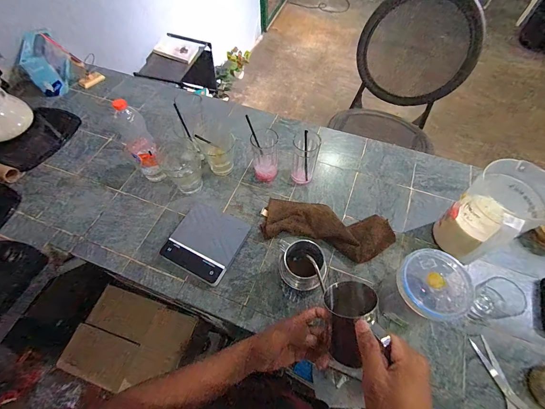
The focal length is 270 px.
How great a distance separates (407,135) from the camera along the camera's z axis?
1237mm

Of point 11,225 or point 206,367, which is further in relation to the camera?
point 11,225

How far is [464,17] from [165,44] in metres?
1.47

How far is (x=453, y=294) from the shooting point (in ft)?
1.48

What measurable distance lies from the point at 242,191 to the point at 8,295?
2.003 feet

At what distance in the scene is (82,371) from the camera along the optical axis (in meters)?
0.88

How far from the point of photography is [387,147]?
0.84m

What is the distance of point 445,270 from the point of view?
467 mm

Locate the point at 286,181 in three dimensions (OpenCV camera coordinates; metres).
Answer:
(0.040, -0.065, 0.774)

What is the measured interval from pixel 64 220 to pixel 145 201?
21.6cm

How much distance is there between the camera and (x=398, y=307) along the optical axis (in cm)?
57.9

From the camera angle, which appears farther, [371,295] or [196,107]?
[196,107]

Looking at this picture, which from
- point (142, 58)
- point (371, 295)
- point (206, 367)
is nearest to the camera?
point (371, 295)

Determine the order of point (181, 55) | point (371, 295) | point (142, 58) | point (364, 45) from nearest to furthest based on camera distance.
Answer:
1. point (371, 295)
2. point (364, 45)
3. point (181, 55)
4. point (142, 58)

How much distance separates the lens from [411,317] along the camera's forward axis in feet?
1.86

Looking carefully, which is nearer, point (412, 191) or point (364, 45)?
point (412, 191)

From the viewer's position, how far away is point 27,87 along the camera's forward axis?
1.01 metres

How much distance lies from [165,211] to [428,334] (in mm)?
669

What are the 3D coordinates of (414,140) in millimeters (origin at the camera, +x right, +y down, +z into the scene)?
(638, -286, 1226)

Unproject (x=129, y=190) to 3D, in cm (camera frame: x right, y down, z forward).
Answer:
(-40.0, -3.8, 75.9)

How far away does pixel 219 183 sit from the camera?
0.77 m

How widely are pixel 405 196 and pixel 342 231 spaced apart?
23.2 cm

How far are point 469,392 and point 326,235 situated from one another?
15.51 inches
